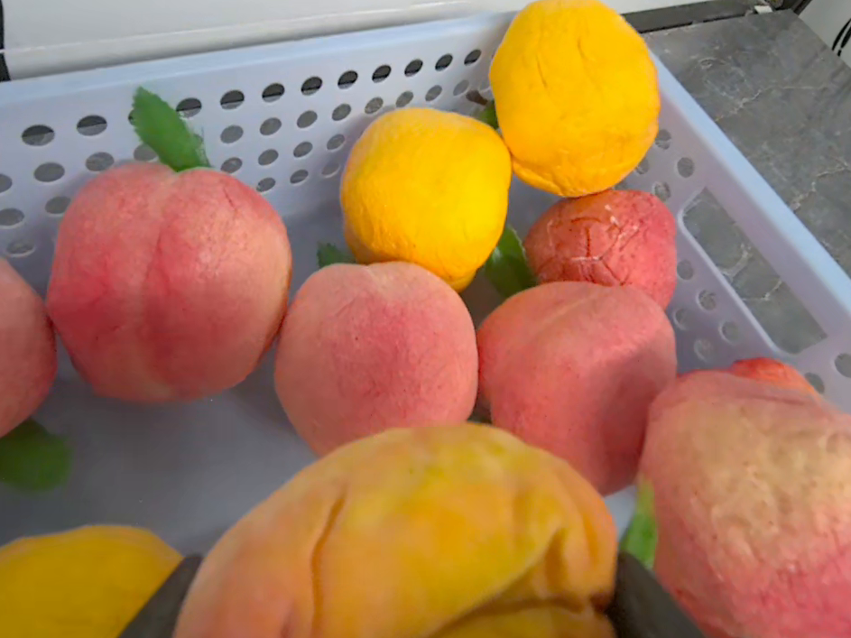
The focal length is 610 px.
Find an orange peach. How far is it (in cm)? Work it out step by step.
Position in the image: (376, 342)
Endpoints: (275, 372), (472, 325)
Apparent span = √((472 − 275)² + (372 − 325)²) = 203 px
True span ≈ 6.2 cm
Distance from the camera = focal length × true span ÷ apparent span = 610 × 6.2 ÷ 203 = 18.6 cm
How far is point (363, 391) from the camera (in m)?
0.170
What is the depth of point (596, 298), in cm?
20.0
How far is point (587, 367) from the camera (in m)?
0.181
